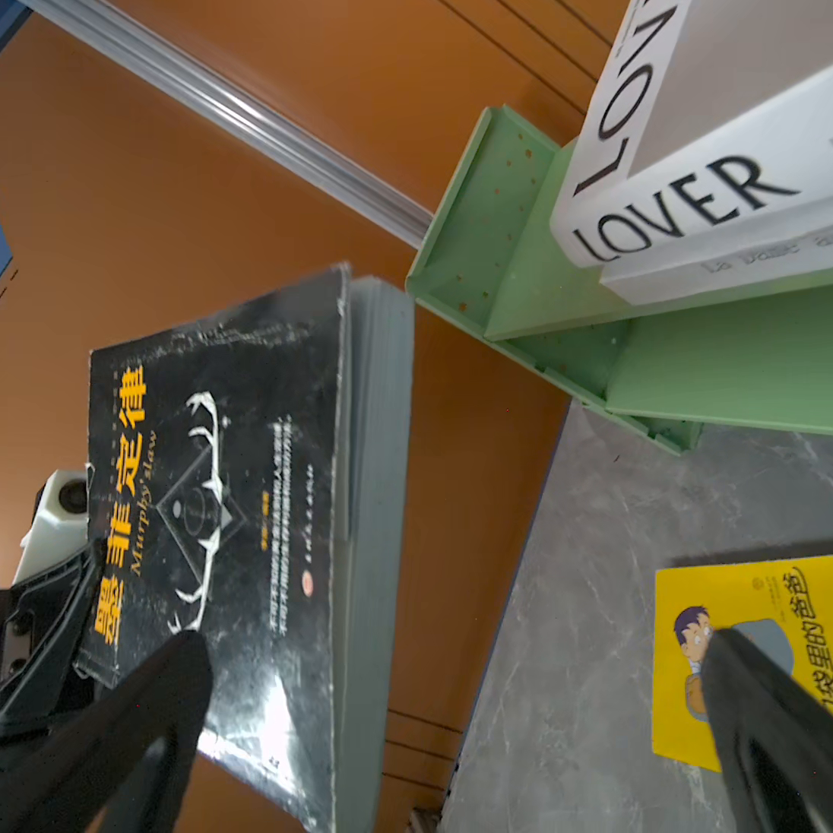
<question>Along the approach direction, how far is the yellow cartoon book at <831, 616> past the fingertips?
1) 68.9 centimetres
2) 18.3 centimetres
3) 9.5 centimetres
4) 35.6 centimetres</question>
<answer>2</answer>
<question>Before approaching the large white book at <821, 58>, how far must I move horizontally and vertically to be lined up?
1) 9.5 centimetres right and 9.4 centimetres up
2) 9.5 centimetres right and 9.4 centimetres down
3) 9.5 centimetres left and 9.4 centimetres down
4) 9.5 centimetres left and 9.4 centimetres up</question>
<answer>1</answer>
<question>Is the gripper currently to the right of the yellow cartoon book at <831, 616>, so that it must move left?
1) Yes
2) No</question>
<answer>2</answer>
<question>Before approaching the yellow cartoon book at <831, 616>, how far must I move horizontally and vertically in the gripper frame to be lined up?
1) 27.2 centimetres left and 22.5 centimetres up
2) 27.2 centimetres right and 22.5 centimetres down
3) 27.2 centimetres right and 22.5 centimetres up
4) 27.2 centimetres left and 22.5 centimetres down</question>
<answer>2</answer>
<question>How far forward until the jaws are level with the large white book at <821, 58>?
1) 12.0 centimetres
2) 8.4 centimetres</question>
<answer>2</answer>
